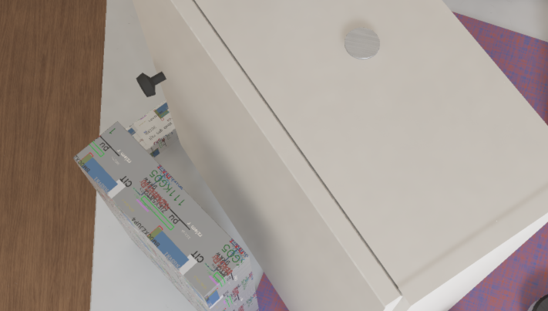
[request] Tell me the distance between the point at <151, 148> and the box at <173, 230>. Answer in centimeters. Round it. Spell it out.
[reply] thirty-five centimetres
[request] Which is the closer of the two, the box at <173, 230> or the point at <43, 283>?
[reply] the box at <173, 230>
[request] Estimate the distance between the camera and the point at <320, 60>. Answer in centimeters. Round it. Spell it out.
[reply] fifty-five centimetres
[request] Report the depth difference of the point at <151, 148> with respect to the point at <516, 170>. Answer in centimeters. Round it. Spell it out.
[reply] fifty-four centimetres
[request] Which sits closer to the camera, the point at <247, 192> or the point at <147, 130>, in this frame?
[reply] the point at <247, 192>
